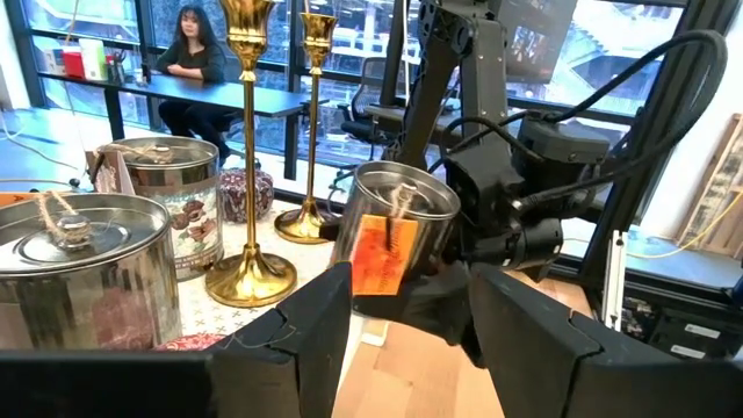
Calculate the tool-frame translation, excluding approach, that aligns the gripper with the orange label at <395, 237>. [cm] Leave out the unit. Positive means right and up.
0.2, -3.6
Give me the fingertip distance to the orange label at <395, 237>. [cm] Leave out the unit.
11.8
